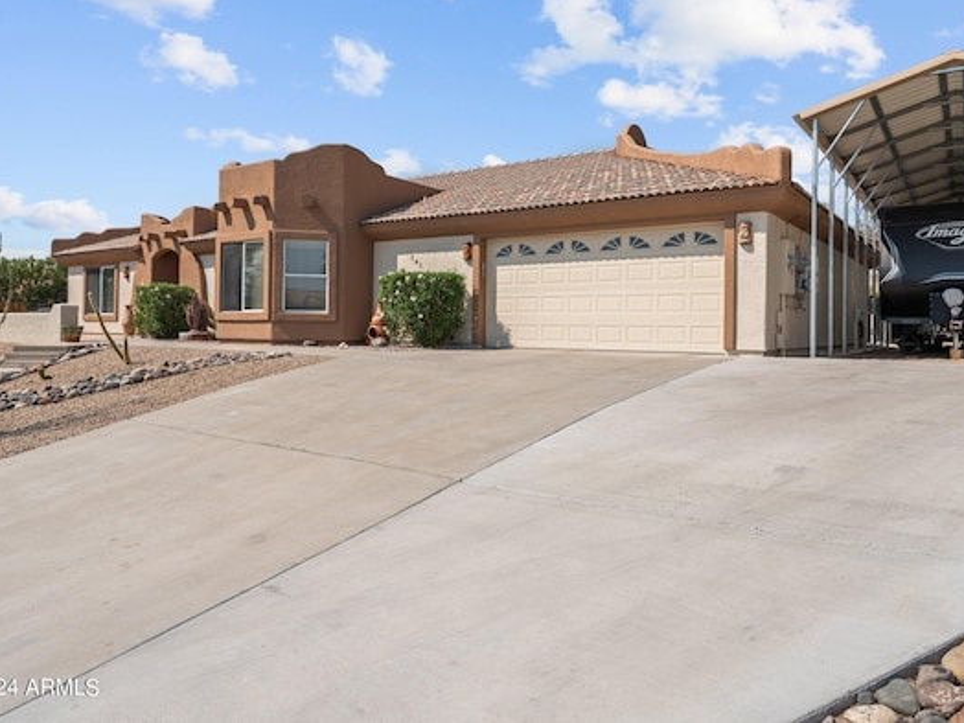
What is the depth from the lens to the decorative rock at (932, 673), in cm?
310.0
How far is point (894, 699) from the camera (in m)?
2.971
